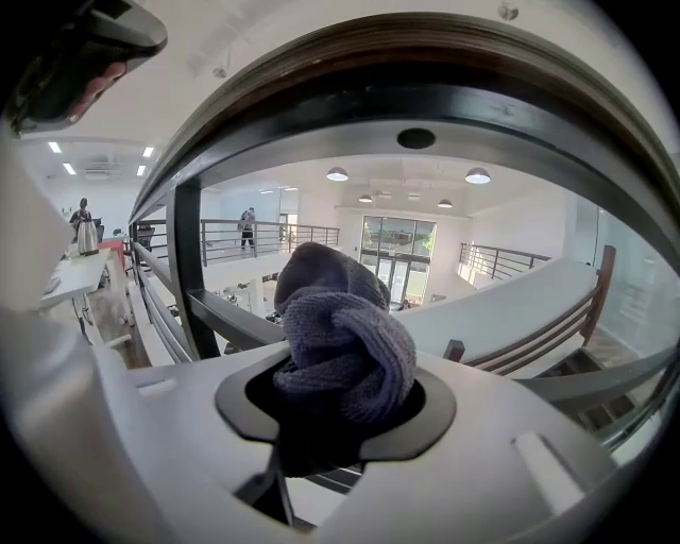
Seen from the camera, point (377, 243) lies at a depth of 5.985 m.
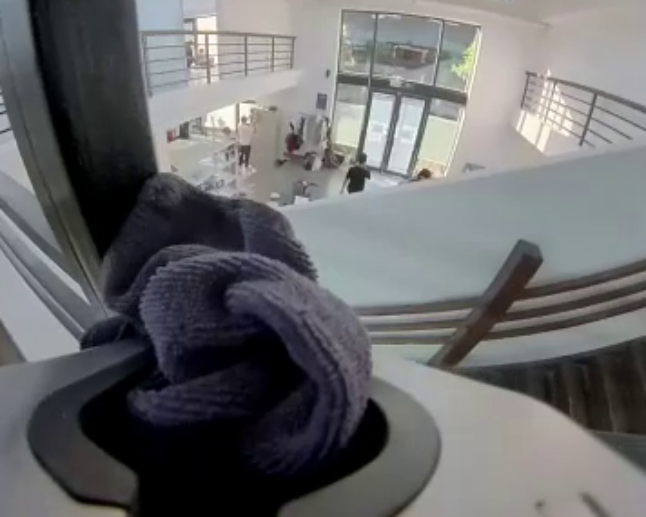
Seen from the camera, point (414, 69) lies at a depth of 4.675 m.
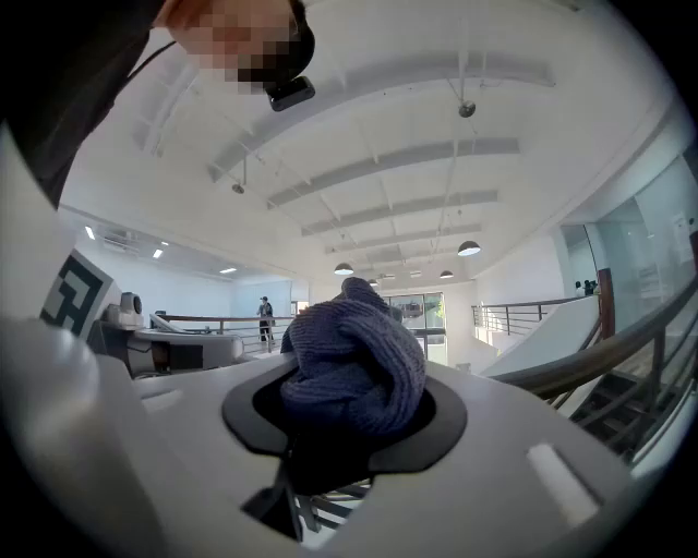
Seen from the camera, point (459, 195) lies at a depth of 2.580 m.
